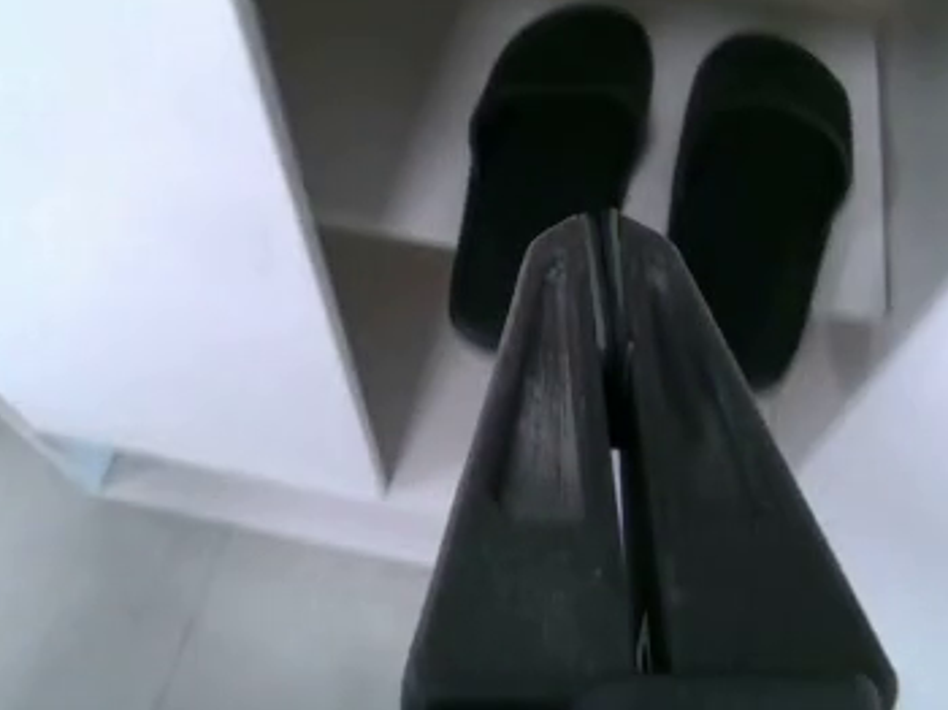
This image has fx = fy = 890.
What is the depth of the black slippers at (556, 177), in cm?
46.8
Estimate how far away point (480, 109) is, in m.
0.471
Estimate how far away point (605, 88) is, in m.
0.468
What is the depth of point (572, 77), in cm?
46.8
